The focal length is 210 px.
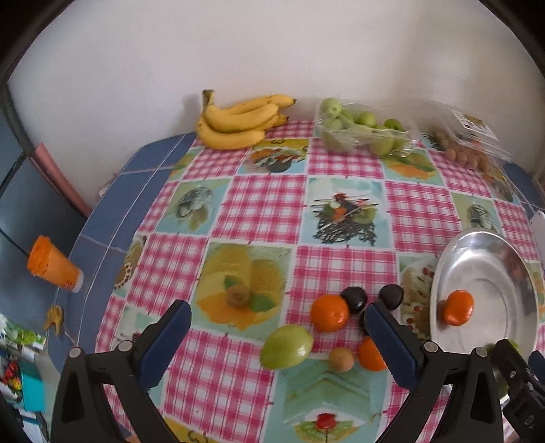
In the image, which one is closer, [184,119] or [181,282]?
[181,282]

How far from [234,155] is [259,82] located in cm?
18.1

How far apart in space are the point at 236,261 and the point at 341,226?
5.47 inches

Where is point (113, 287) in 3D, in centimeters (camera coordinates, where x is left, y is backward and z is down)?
(27.4, -26.9, 8.0)

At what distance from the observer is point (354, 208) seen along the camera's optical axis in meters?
0.27

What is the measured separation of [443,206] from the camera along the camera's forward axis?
0.24m

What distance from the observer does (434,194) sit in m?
0.25

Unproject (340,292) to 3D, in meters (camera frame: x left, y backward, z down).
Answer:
(-0.069, -0.214, 0.057)

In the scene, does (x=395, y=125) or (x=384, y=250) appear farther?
(x=395, y=125)

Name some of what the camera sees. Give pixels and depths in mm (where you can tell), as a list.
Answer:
- orange cup (51, 265)
- small brown fruit (341, 359): 159 mm
- green apple (287, 347): 164 mm
- kiwi (238, 295): 209 mm
- bowl (487, 265)

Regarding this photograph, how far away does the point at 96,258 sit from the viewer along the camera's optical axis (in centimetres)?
31.3

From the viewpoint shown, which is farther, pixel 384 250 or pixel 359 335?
pixel 384 250

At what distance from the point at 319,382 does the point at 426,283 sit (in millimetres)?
162

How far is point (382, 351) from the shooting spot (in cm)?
7.9

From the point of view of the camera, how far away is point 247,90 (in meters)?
0.38

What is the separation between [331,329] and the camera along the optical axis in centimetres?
17.7

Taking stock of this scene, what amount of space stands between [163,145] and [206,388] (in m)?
0.59

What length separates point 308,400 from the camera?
0.519ft
